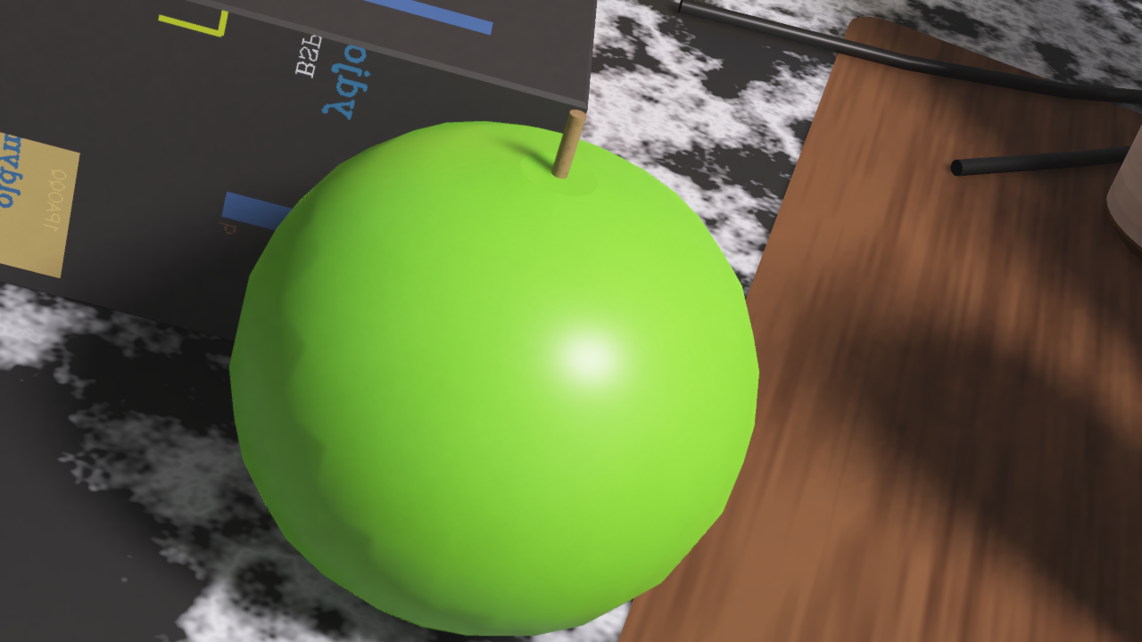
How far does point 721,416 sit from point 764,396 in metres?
0.109

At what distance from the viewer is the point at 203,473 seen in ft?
1.069

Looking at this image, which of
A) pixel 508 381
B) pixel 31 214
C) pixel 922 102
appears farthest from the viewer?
pixel 922 102

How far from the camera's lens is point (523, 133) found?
29.5 centimetres

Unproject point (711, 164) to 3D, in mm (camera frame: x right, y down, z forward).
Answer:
(34, -37, 467)

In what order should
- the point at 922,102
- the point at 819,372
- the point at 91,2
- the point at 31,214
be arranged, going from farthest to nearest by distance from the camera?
1. the point at 922,102
2. the point at 819,372
3. the point at 31,214
4. the point at 91,2

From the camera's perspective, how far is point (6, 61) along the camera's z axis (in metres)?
0.328

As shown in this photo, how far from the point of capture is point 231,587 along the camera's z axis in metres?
0.306

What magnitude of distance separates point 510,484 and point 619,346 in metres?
0.024

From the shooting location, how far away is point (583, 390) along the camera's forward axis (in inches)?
10.48

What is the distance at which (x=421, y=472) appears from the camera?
0.267 meters

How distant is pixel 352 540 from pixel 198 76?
0.308 ft

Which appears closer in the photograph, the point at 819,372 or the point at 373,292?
the point at 373,292

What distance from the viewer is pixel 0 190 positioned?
34.2 centimetres

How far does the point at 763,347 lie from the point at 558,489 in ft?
0.473

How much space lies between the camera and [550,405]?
0.265 metres

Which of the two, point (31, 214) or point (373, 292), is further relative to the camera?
point (31, 214)

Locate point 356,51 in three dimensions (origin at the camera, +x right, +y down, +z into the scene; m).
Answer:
(-0.036, -0.045, 0.324)

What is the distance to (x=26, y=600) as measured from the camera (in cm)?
29.2

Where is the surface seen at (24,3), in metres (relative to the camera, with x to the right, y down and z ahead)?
(-0.090, -0.052, 0.322)

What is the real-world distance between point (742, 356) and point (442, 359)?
0.049 metres
